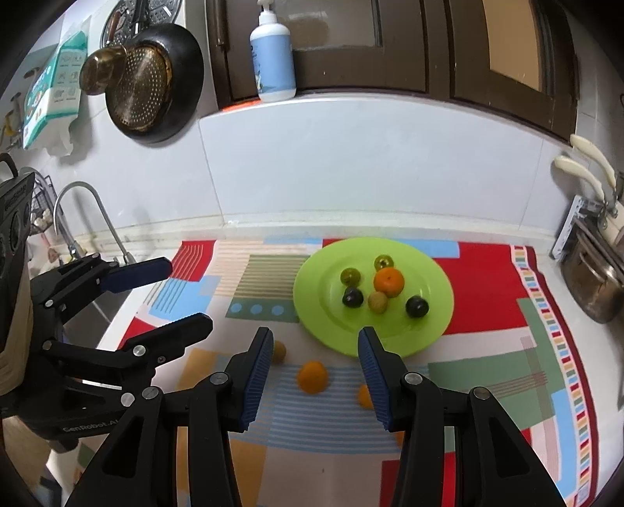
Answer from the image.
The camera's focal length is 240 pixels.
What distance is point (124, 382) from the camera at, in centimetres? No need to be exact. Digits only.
8
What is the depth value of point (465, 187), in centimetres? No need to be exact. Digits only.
33
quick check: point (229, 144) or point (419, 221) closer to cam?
point (229, 144)
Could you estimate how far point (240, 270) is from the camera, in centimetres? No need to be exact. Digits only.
39
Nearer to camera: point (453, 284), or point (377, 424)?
point (377, 424)
